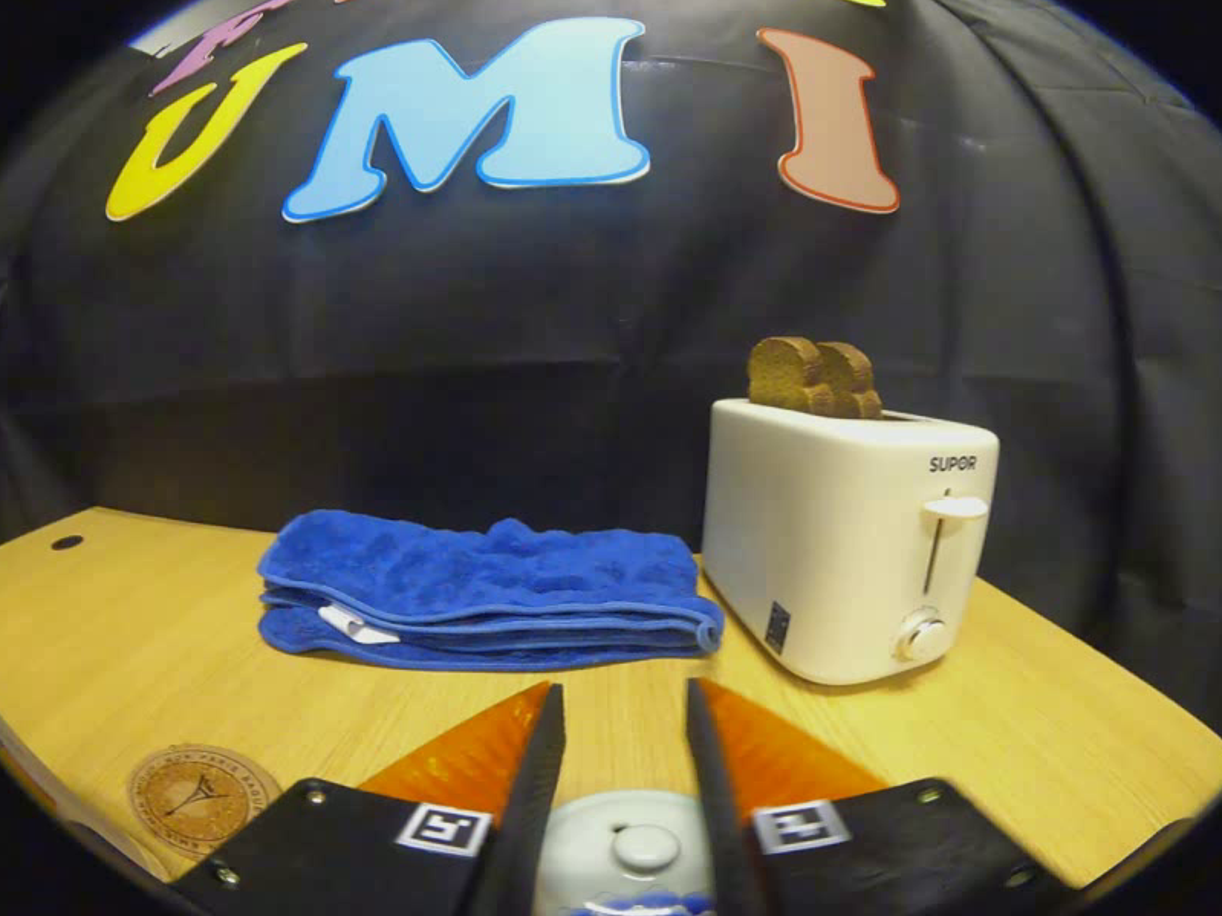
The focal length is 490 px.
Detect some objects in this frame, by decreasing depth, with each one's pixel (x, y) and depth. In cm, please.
bread slice: [786, 372]; 29.7 cm
blue towel: [511, 595]; 28.7 cm
bread slice: [848, 370]; 28.3 cm
white toaster: [849, 548]; 21.2 cm

